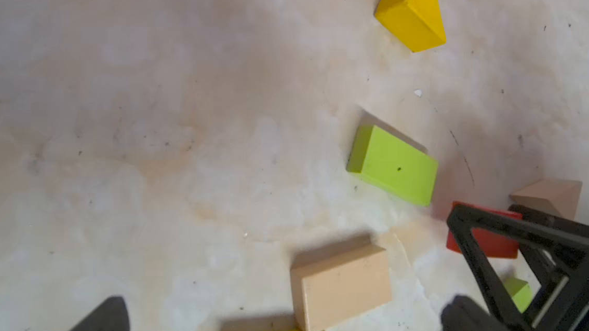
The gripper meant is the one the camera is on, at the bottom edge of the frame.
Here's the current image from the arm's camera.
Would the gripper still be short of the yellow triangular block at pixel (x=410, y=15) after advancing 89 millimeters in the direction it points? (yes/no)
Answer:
Yes
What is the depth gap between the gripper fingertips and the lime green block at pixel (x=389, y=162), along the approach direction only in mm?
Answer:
118 millimeters
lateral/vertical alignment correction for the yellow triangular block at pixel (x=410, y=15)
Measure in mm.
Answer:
Right 78 millimeters, up 44 millimeters
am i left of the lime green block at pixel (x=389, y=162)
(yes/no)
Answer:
Yes
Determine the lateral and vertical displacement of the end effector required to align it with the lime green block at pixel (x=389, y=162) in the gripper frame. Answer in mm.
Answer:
Right 64 millimeters, down 31 millimeters
